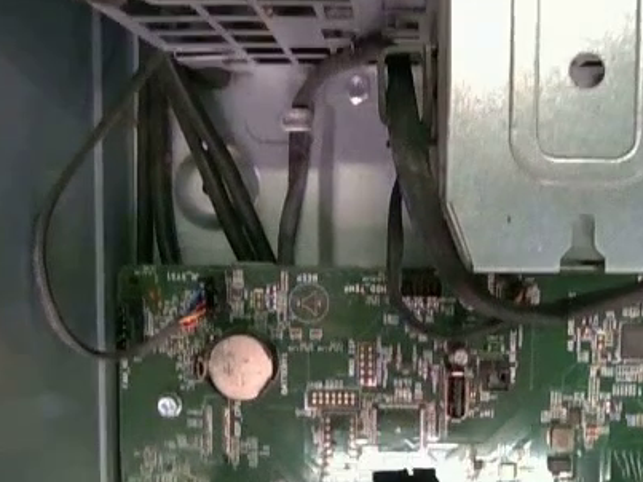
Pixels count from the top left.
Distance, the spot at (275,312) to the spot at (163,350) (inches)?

They're about 1.5 in apart.

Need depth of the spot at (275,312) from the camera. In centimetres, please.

Around 19.9 cm.

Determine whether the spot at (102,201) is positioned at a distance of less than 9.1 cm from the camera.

no

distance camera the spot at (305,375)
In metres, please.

0.200 m or so.

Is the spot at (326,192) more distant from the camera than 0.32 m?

no

